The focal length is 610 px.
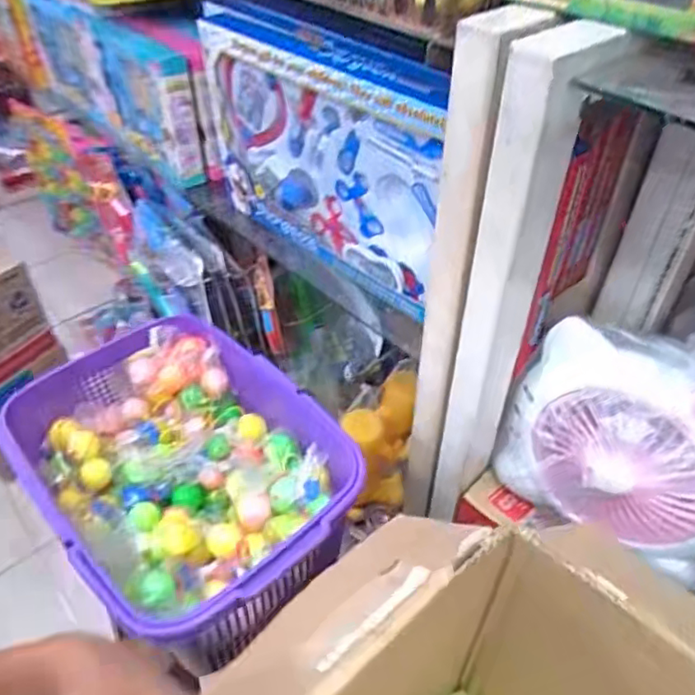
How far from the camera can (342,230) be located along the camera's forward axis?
808 mm

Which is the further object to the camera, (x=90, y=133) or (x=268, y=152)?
(x=90, y=133)

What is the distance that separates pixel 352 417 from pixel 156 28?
26.55 inches

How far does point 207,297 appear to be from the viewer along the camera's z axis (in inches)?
45.96

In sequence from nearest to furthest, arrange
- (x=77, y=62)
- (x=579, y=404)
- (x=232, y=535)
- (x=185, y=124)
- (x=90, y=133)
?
(x=579, y=404)
(x=232, y=535)
(x=185, y=124)
(x=77, y=62)
(x=90, y=133)

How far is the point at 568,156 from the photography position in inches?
18.61

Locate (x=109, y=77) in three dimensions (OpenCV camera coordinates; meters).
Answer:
(-0.411, -0.468, 1.056)

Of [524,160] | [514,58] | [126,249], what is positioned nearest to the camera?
[514,58]

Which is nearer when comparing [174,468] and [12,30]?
[174,468]

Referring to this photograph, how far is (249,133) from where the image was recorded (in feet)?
2.724

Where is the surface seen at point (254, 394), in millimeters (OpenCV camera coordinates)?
(-125, 63, 825)

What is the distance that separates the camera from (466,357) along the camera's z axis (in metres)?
0.638

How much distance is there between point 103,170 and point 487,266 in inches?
42.18

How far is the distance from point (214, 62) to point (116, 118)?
0.398 m

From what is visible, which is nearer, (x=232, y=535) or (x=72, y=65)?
(x=232, y=535)

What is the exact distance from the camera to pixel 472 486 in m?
0.757

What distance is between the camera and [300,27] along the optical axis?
729 millimetres

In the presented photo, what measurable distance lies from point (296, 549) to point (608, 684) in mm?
492

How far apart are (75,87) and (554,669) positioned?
1305mm

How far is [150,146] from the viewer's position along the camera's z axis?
1.018 meters

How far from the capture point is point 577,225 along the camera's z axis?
2.333 feet

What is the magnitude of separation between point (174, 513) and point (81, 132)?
3.037 ft

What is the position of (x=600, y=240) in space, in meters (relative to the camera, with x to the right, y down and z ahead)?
(0.322, -0.135, 0.763)
